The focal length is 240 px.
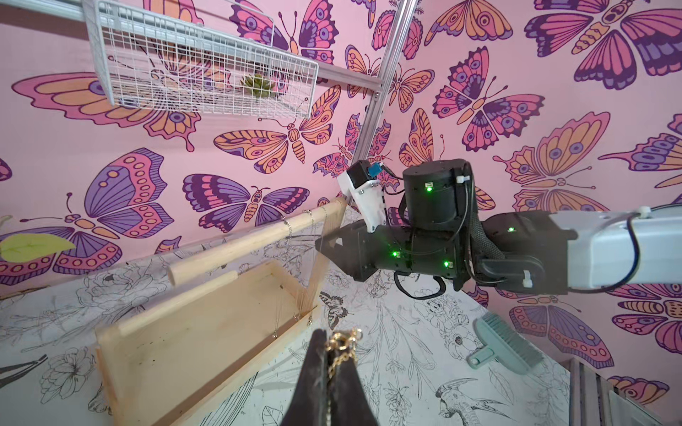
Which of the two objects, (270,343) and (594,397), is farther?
(594,397)

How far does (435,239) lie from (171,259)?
20.17 inches

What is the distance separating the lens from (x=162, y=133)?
432mm

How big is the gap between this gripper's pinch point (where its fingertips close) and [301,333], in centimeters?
38.8

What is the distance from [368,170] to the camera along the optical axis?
0.328 meters

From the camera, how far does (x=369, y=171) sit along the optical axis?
327 millimetres

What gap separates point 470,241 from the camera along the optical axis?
0.248m

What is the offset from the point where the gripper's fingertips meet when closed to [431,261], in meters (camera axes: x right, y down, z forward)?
(0.115, 0.006, 0.176)

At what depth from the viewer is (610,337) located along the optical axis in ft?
1.664

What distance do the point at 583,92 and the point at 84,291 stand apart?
0.973 meters

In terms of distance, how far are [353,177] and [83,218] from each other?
1.515 ft

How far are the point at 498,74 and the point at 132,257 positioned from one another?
0.886m

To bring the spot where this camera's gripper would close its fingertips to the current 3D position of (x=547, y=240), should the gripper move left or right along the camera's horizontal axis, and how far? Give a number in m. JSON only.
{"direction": "right", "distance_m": 0.201}

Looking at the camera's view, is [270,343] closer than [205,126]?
Yes

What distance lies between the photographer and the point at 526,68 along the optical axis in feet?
1.683

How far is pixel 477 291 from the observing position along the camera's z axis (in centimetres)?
67.6

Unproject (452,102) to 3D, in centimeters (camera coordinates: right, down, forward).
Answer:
(32.6, -26.5, 63.1)

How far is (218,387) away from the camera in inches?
12.47

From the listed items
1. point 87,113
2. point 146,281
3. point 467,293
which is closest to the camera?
point 87,113

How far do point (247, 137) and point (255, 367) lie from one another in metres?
0.430

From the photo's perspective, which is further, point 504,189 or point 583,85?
point 504,189

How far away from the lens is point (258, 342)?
1.347ft

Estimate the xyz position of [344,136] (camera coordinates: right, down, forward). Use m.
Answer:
(0.049, -0.219, 0.777)

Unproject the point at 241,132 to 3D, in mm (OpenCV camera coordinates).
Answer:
(-197, -160, 535)

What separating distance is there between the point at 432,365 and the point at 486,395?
100mm

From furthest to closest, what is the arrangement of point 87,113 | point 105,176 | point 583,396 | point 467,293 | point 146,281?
point 467,293 → point 583,396 → point 146,281 → point 105,176 → point 87,113

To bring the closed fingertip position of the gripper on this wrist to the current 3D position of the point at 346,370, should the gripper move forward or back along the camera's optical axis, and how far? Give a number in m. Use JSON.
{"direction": "back", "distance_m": 0.024}
